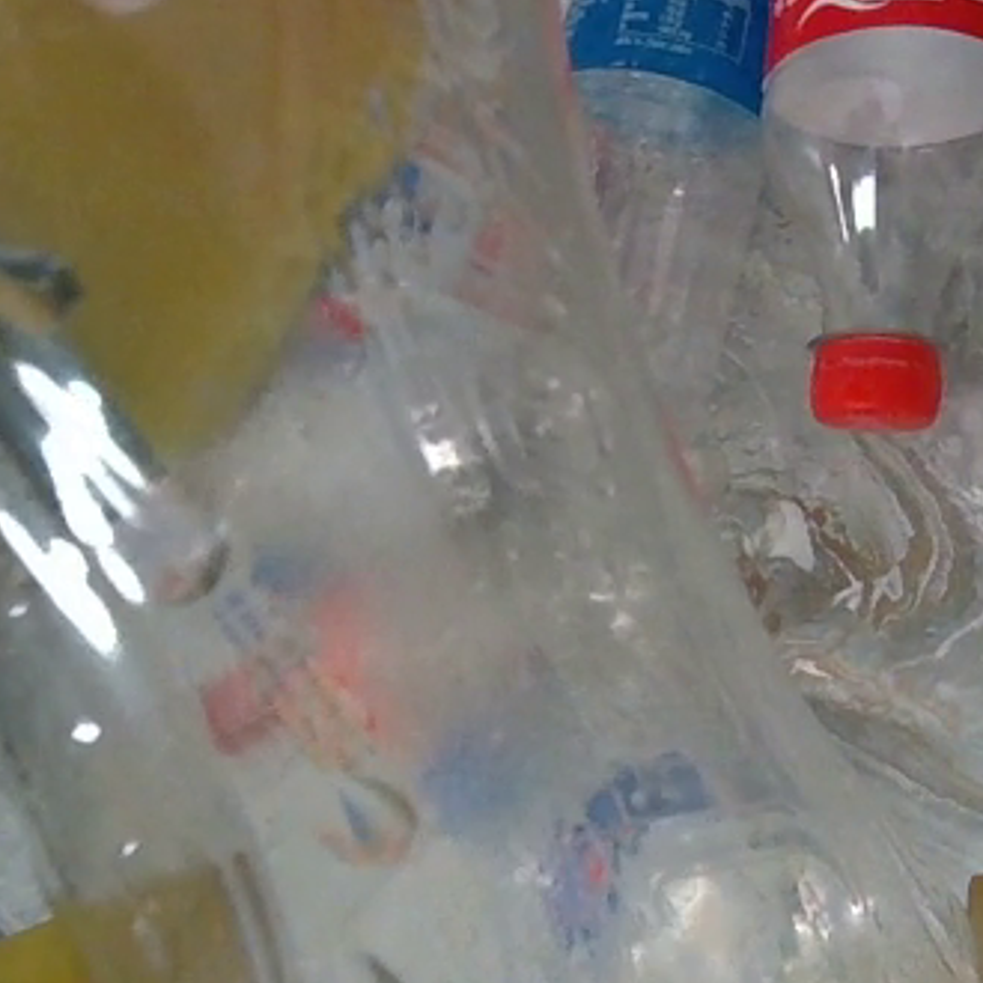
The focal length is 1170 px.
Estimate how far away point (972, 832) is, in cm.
27.5
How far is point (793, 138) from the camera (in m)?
0.285
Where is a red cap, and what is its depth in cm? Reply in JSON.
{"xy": [877, 379], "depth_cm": 26.3}
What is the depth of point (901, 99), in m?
0.267
